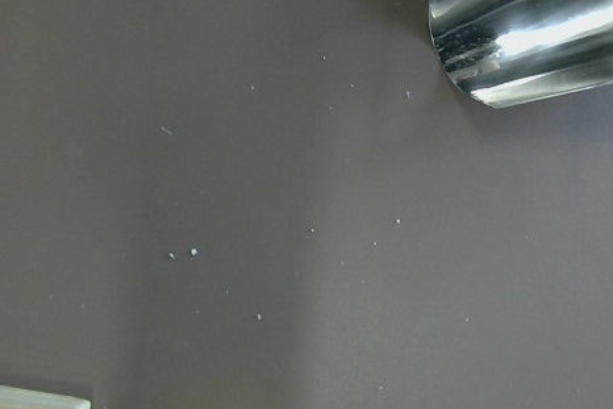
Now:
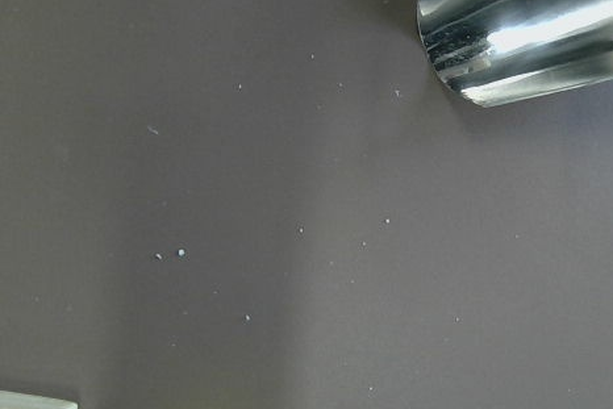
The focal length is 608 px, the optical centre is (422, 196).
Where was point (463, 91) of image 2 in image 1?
[473, 92]
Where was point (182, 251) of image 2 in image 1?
[194, 251]
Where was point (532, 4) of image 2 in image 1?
[542, 7]
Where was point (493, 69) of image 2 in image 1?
[503, 70]
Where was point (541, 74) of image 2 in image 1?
[551, 75]
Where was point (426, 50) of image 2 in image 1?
[437, 52]
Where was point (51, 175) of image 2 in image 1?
[66, 175]
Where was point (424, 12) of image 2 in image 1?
[435, 14]
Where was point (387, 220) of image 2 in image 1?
[397, 220]
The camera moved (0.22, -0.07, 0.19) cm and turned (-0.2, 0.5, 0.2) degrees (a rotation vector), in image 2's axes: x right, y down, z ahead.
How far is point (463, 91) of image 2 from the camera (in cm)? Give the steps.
In image 1: (473, 92)
Lens distortion: small
Corrected for the turn = (473, 92) rotated by (0.2, -0.5, -0.2) degrees = (467, 90)
Disparity in x = 467 - 463 = 4 px, too small to triangulate
Estimated depth ~ 29.4 cm
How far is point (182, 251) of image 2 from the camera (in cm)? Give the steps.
In image 1: (194, 251)
Lens distortion: small
Corrected for the turn = (194, 251) rotated by (0.2, -0.5, -0.2) degrees = (188, 250)
Disparity in x = 188 - 182 = 6 px, too small to triangulate
Estimated depth ~ 30.3 cm
